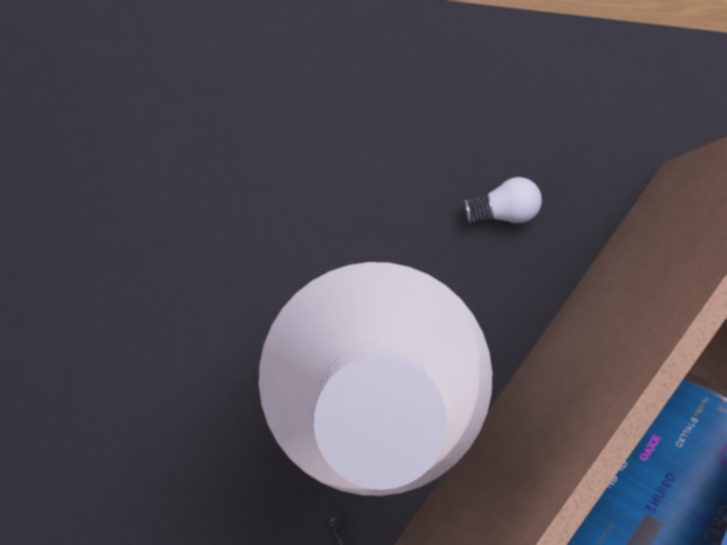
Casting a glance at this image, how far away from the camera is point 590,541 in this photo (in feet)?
1.504

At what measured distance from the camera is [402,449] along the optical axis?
255 mm

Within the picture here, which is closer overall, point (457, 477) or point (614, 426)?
point (614, 426)

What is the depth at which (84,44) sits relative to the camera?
55.7 cm

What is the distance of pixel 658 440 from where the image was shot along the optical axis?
46.3 centimetres

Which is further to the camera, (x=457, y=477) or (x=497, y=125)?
(x=497, y=125)

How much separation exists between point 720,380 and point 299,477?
8.29 inches

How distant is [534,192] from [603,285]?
0.066 m

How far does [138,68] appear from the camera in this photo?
55.7 centimetres

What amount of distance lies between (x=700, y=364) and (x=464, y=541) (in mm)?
190

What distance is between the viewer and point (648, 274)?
43.0cm

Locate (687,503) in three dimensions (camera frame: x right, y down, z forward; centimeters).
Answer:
(12.8, 9.2, 45.0)

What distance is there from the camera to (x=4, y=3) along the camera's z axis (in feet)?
1.828

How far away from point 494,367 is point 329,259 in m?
0.097

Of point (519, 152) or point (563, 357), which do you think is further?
point (519, 152)

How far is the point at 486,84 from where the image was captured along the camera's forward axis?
21.92 inches

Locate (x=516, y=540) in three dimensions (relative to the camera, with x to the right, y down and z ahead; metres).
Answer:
(0.048, 0.084, 0.358)
